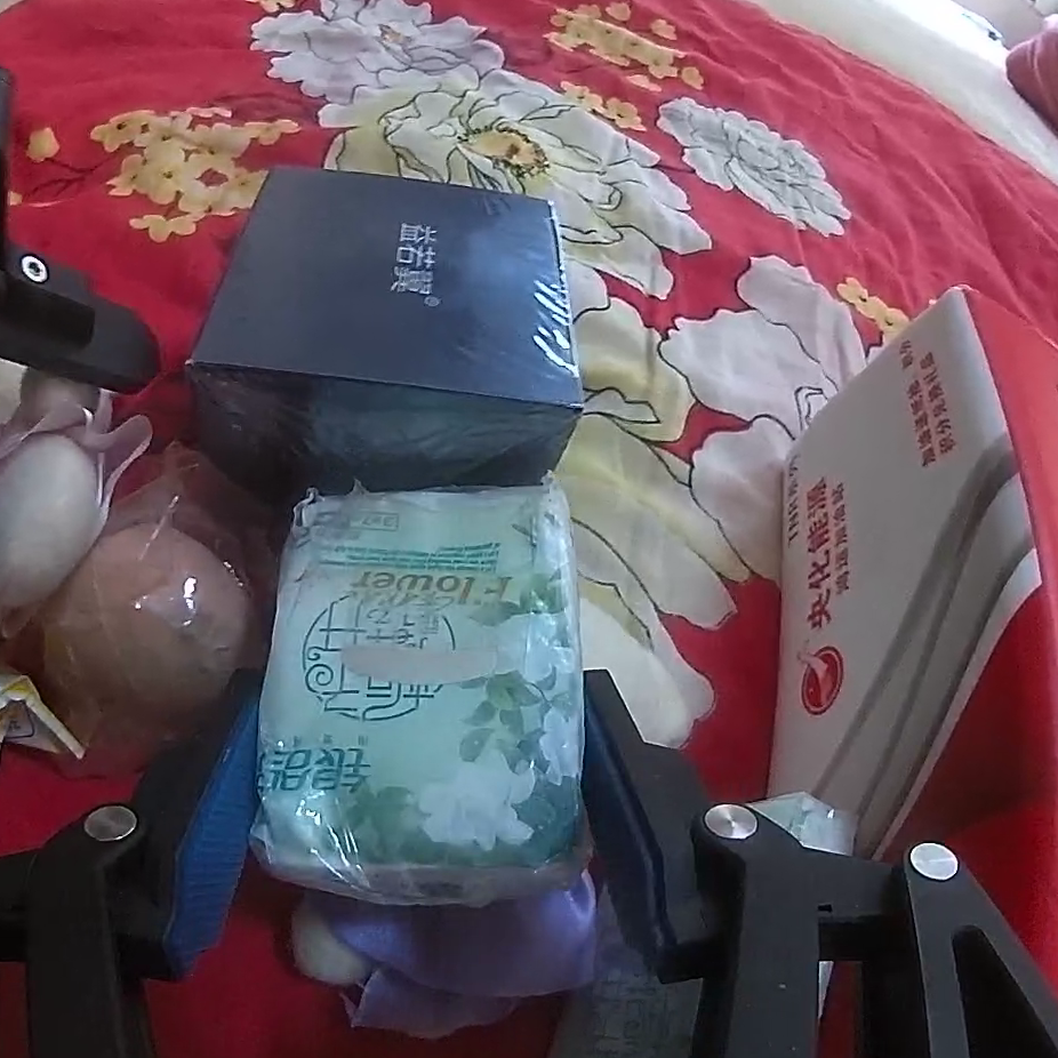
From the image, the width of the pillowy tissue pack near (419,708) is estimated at 5.1 cm.
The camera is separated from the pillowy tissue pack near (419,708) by 10.5 cm.
